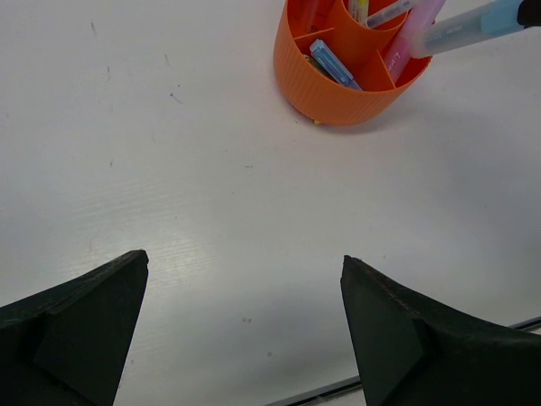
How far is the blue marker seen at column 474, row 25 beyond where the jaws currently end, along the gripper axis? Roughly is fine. 193 mm
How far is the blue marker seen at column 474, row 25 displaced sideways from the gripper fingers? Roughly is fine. right by 163 mm
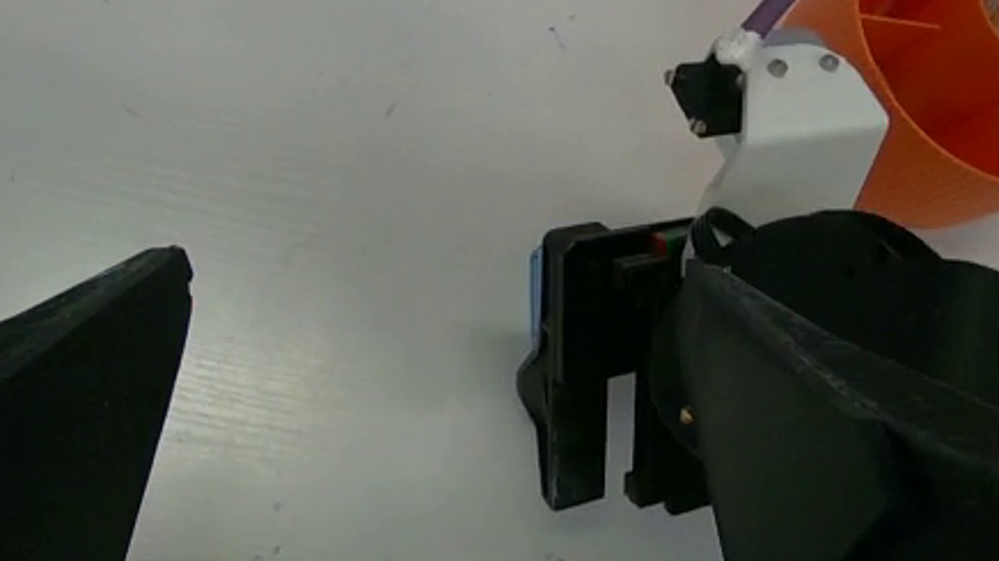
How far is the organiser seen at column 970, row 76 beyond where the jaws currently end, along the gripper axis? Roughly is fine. 206 mm
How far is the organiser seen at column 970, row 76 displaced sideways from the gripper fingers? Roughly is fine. right by 229 mm
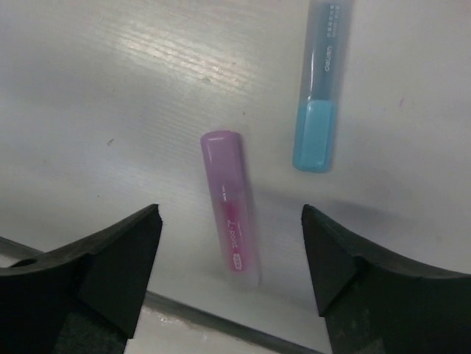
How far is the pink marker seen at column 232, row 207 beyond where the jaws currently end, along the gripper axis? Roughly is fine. 27 mm
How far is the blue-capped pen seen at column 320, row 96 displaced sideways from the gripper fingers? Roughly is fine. right by 53 mm
